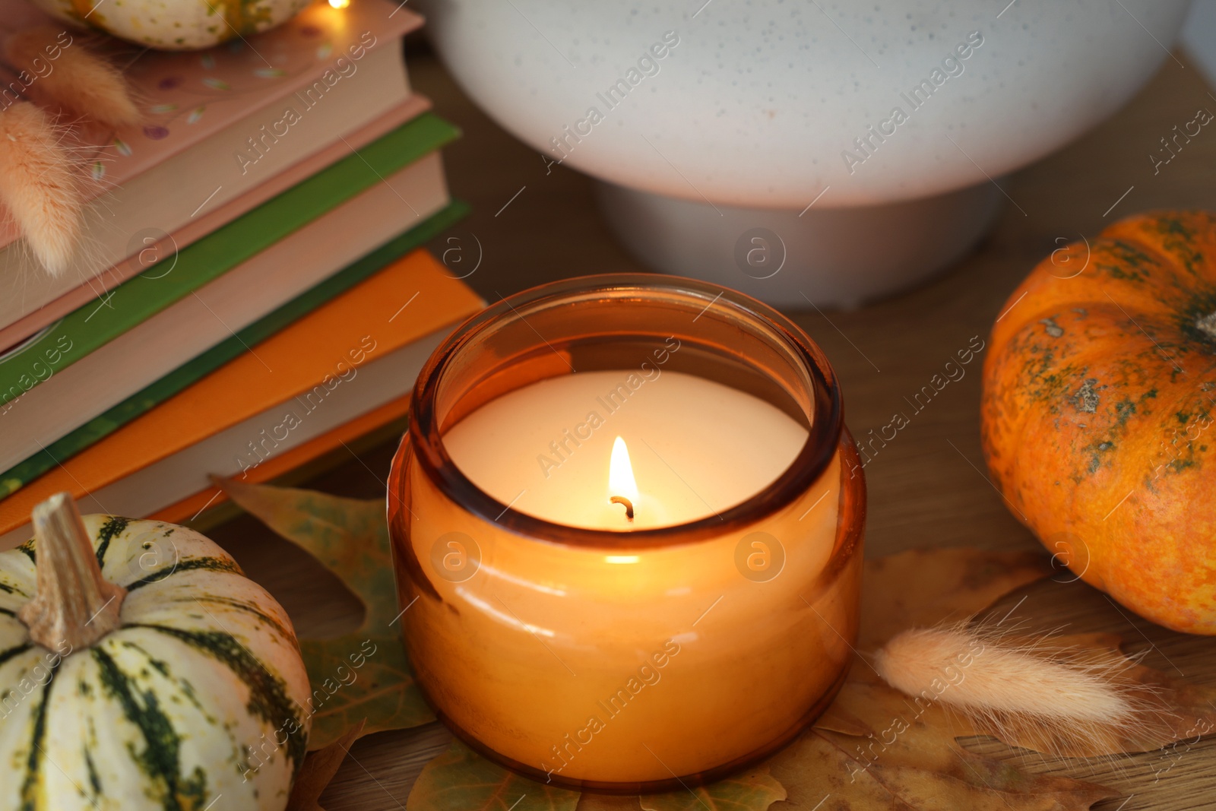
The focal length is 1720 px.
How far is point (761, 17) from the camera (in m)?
0.378
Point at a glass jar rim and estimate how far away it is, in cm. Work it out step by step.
Location: (652, 536)
Edges: (411, 423), (842, 413)
Size in the image = sqrt((842 - 411)^2 + (423 - 413)^2) = 431 px
Real size ≈ 8.2 cm
Distance from the camera = focal length * real size / size in the image = 1720 * 8.2 / 431 = 32.7 cm
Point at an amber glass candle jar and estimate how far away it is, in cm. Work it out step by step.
Location: (611, 581)
Edges: (625, 279), (632, 790)
Size in the image = sqrt((632 - 625)^2 + (790 - 279)^2) = 511 px
Real size ≈ 10.1 cm
Distance from the camera = focal length * real size / size in the image = 1720 * 10.1 / 511 = 34.0 cm
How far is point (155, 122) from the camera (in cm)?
38.6
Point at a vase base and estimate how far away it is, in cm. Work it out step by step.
Location: (800, 243)
Edges: (614, 232), (972, 243)
Size in the image = sqrt((972 - 614)^2 + (243 - 232)^2) = 358 px
Real size ≈ 9.5 cm
Distance from the camera = focal length * real size / size in the image = 1720 * 9.5 / 358 = 45.6 cm
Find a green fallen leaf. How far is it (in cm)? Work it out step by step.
Location: (366, 574)
Edges: (308, 492), (383, 730)
Size in the image = sqrt((383 - 308)^2 + (730 - 492)^2) = 250 px
Real size ≈ 5.5 cm
Distance from the camera = focal length * real size / size in the image = 1720 * 5.5 / 250 = 37.8 cm
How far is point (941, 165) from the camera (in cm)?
39.9
